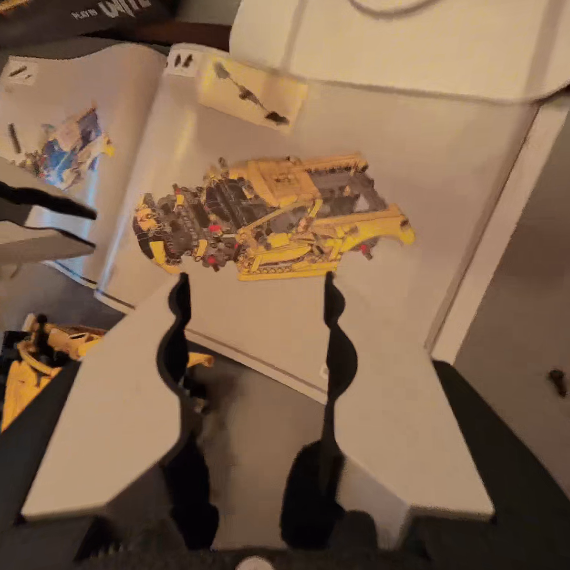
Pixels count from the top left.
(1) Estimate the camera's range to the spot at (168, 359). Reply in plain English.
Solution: About 9.3 centimetres from the camera.
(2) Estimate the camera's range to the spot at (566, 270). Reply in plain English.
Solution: About 19.7 centimetres from the camera.
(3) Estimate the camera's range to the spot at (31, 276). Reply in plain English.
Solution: About 37.4 centimetres from the camera.
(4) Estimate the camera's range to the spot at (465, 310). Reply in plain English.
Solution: About 21.2 centimetres from the camera.
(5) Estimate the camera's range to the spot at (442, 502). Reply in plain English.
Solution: About 6.2 centimetres from the camera.
